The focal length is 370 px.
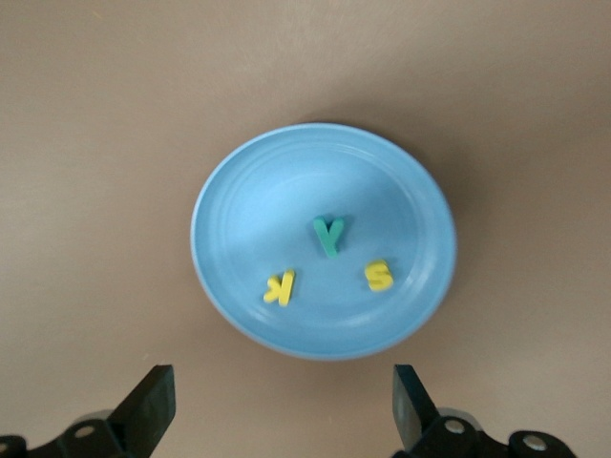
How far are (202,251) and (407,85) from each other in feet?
0.637

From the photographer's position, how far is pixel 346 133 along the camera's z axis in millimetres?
244

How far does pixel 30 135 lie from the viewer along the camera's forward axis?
29.2 centimetres

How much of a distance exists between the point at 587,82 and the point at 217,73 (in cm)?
24.6

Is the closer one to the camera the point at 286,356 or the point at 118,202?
the point at 118,202

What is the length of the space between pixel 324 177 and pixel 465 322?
17.8cm

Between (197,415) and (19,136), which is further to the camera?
(197,415)

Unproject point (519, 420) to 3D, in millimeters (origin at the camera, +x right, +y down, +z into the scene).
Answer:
(207, 183, 359)

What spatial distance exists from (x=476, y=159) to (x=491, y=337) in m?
0.161

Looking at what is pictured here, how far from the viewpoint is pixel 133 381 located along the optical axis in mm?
393

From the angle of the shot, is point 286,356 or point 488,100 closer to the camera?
point 488,100

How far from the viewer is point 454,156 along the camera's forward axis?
26.5 centimetres

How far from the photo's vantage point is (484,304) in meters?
0.311

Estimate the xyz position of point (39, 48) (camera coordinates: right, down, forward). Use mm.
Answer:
(-193, -133, 264)

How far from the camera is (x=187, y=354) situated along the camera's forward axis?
37.0cm

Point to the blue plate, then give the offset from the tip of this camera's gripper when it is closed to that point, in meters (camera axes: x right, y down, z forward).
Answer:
(230, 191), offset (-0.049, -0.094, 0.117)

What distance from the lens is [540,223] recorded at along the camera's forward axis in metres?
0.278

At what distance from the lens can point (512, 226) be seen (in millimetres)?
281
